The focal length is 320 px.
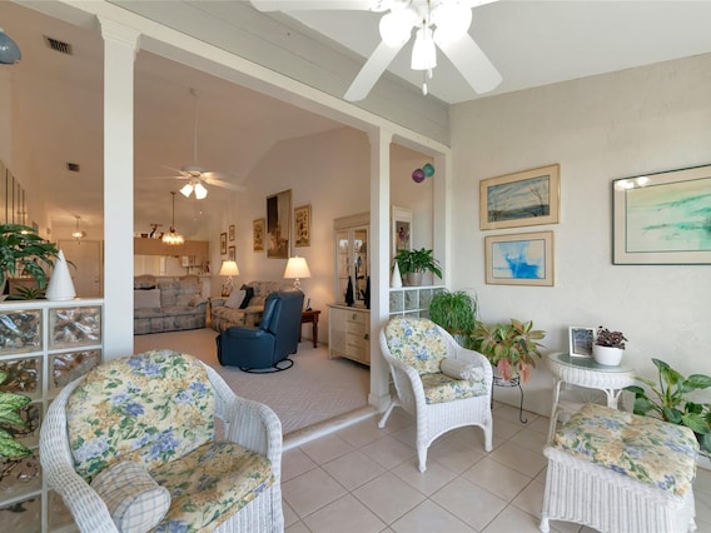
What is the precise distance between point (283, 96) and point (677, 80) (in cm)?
271

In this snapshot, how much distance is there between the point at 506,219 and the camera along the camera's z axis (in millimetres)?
2914

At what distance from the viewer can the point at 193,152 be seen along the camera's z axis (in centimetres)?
575

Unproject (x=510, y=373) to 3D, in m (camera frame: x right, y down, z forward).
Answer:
(1.22, 0.84, 2.49)

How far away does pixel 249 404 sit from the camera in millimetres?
1559

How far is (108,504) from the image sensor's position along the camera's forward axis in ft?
3.59

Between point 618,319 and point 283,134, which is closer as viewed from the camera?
point 618,319

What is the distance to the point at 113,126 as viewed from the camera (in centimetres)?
164

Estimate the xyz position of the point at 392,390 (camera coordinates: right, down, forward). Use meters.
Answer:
(0.34, 1.14, 2.94)

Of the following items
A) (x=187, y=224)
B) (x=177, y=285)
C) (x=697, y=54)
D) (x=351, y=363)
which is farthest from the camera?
(x=187, y=224)

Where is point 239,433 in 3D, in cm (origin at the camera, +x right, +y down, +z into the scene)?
(-54, 79, 157)

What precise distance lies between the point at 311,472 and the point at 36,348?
1.57 meters

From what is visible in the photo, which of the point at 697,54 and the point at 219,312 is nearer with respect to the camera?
the point at 697,54

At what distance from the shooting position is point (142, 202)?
8113mm

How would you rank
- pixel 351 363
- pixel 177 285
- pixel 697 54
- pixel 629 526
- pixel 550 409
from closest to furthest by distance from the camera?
pixel 629 526 → pixel 697 54 → pixel 550 409 → pixel 351 363 → pixel 177 285

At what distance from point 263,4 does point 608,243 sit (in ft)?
8.73

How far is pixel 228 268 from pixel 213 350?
278 centimetres

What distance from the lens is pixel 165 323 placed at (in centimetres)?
633

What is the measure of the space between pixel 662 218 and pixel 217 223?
9.32 metres

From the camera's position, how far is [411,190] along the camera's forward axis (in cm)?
387

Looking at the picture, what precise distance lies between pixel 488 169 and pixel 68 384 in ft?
11.0

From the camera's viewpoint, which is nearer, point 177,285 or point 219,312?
point 219,312

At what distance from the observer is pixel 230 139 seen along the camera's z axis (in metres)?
5.64
